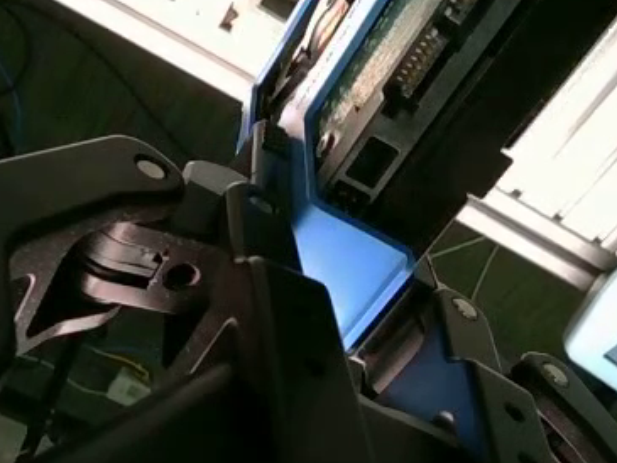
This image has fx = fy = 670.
Depth to the spot at pixel (519, 289), please. (Unit: inches)
Approx. 63.0 in.
distance from the spot at pixel (120, 401) to the spot at pixel (393, 291), in inches?
Approx. 66.9 in.
For this image, determine the depth of the spot at pixel (404, 125). (Unit: inches)
Approx. 5.0 in.
What is the range offset of the spot at pixel (120, 401) behind the spot at pixel (39, 73), in inches?
Approx. 16.2 in.
Range to the spot at pixel (393, 291), in inches?
Approx. 5.3 in.
Checking: how far is the spot at pixel (572, 262) from my camera right now, in inches?
Approx. 20.9 in.
